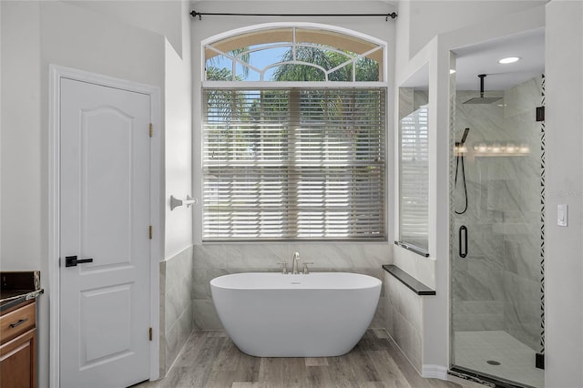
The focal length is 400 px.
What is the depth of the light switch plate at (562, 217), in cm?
206.6
